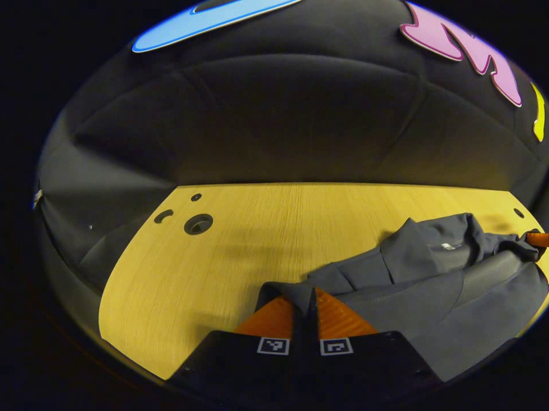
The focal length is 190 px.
depth of the spot at (353,245)
(in centimeters)

21.4

Which one's nearer, the spot at (395,268) or the spot at (249,242)?

spot at (395,268)

The spot at (402,248) further away than the spot at (381,149)?

no

